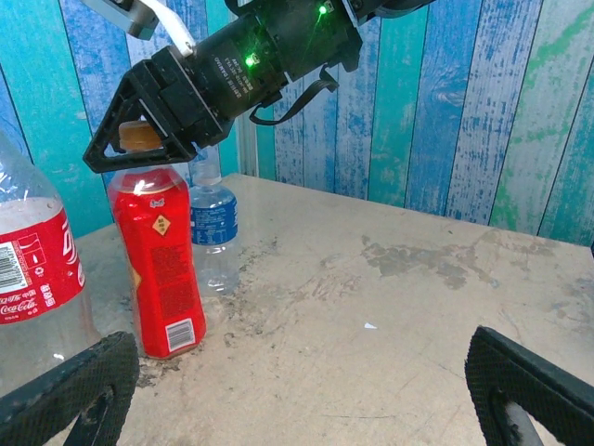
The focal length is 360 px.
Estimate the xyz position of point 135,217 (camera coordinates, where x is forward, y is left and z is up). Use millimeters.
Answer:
(279, 126, 4)

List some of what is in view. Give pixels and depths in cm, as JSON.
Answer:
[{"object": "blue-label bottle", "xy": [213, 232], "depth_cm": 40.3}, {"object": "red bottle", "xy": [158, 265], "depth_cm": 30.5}]

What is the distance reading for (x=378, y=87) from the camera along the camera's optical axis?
2.272 feet

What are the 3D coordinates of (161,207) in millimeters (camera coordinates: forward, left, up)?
(286, 109, 13)

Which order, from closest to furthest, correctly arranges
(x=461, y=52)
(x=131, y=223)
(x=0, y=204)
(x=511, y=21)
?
1. (x=0, y=204)
2. (x=131, y=223)
3. (x=511, y=21)
4. (x=461, y=52)

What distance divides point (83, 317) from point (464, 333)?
366 millimetres

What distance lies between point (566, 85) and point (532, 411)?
0.646 m

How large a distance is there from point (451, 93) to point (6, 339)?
0.680 m

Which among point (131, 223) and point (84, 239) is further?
point (84, 239)

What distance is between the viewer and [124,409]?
8.9cm

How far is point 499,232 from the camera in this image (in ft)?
1.976

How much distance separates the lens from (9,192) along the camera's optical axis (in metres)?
0.223

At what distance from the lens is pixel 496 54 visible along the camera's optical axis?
1.888 feet

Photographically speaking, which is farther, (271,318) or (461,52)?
(461,52)

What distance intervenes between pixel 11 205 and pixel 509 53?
66.8 centimetres

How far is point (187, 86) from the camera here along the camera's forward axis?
0.743 ft

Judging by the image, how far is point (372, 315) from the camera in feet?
1.350

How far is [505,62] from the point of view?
1.883 ft
